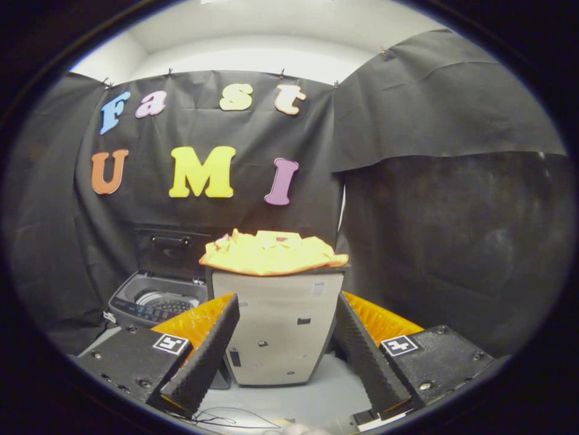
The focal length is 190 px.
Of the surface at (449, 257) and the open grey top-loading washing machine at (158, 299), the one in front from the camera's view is the surface at (449, 257).
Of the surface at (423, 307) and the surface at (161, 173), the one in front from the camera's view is the surface at (423, 307).
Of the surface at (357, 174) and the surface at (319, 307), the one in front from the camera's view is the surface at (319, 307).
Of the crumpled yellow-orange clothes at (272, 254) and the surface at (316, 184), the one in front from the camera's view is the crumpled yellow-orange clothes at (272, 254).
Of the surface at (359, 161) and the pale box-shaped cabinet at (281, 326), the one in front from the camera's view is the pale box-shaped cabinet at (281, 326).
